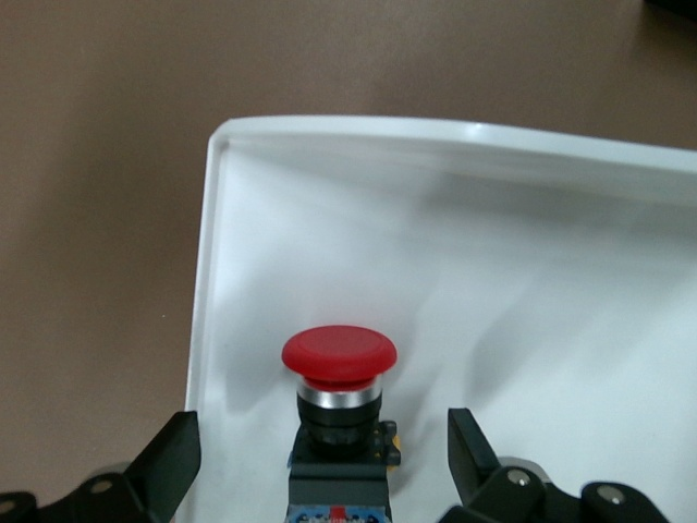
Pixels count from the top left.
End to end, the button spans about 4 centimetres.
